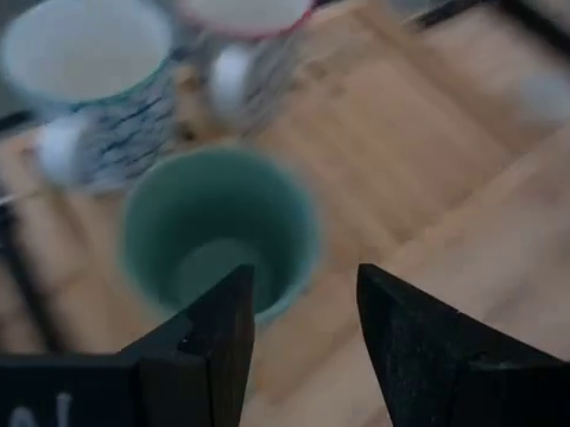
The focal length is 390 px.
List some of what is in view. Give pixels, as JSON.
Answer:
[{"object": "green mug", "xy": [220, 231]}]

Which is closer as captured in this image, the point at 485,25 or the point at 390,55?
the point at 390,55

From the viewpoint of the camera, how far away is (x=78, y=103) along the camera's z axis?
6.93 inches

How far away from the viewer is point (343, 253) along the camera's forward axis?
0.907 feet

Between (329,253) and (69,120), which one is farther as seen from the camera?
(329,253)

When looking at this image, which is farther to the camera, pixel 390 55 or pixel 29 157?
pixel 390 55

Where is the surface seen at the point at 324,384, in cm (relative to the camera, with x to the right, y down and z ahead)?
(4.1, 17.7, 39.3)

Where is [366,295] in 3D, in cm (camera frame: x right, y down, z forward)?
(2.0, 2.1, 9.6)

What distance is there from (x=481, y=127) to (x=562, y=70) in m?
0.449

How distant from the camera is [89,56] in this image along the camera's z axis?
0.625ft

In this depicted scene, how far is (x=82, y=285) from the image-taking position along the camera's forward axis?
242mm

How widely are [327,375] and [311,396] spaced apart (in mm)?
26

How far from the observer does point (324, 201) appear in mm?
293

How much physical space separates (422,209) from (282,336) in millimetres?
204

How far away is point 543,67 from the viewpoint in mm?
650

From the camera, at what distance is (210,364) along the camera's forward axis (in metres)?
0.059

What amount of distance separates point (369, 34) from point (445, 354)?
1.258 ft

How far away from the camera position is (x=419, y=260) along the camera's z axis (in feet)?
0.925
